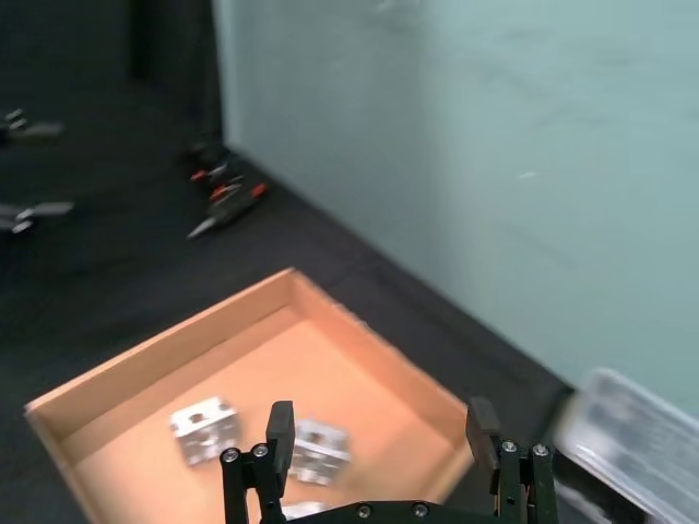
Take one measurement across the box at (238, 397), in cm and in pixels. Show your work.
Actual size ≈ 24.9 cm
Edges: (29, 418), (431, 379)
Apparent size = sqrt((431 - 29)^2 + (418 - 379)^2) = 404 px
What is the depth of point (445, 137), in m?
0.68
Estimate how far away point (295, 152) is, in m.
0.96
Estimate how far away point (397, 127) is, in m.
0.73
